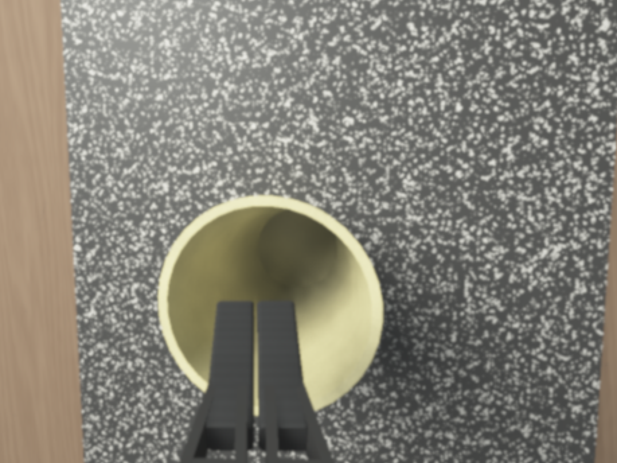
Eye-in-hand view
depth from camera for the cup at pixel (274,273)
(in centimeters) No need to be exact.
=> about 26 cm
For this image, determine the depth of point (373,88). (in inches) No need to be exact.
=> about 10 in
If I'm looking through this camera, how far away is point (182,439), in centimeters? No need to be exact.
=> about 28 cm
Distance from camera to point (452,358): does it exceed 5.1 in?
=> yes
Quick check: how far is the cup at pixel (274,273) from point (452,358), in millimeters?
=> about 105 mm
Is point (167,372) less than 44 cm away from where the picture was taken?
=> yes
